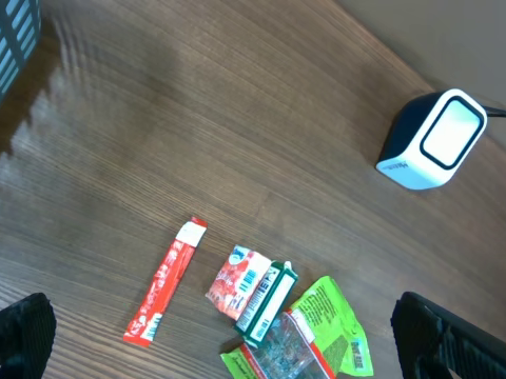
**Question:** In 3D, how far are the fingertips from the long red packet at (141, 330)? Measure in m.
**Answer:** roughly 0.316 meters

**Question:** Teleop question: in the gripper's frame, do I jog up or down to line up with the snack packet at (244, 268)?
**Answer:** down

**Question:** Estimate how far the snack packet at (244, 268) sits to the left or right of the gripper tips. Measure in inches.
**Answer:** right by 0.8 inches

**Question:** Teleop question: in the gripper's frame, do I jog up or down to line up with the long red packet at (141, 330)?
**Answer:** down

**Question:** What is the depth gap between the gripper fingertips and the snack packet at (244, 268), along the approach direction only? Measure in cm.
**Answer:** roughly 22.6 centimeters

